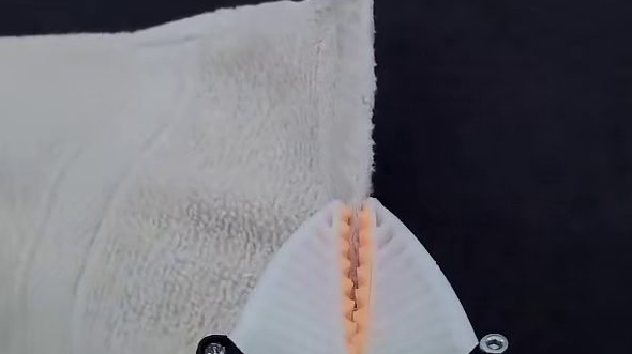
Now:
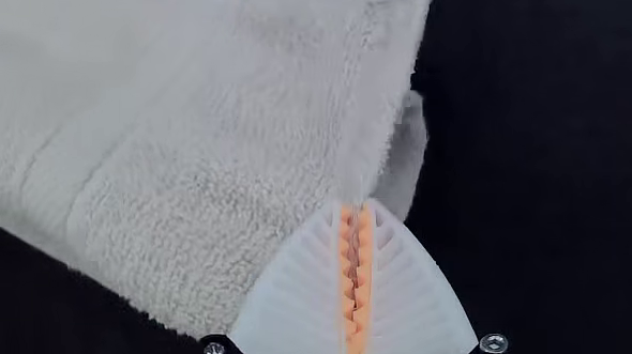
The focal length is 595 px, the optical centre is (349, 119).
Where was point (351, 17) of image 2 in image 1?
moved
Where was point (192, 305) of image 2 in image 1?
out of view
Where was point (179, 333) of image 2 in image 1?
out of view
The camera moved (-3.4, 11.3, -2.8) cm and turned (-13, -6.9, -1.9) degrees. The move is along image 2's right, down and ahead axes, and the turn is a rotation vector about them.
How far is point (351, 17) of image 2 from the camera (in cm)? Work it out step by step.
Match in image 1: it moved, so can't triangulate
Depth ≈ 16.8 cm
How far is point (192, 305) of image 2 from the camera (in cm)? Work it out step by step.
Match in image 1: out of view, so can't triangulate
Depth ≈ 15.4 cm
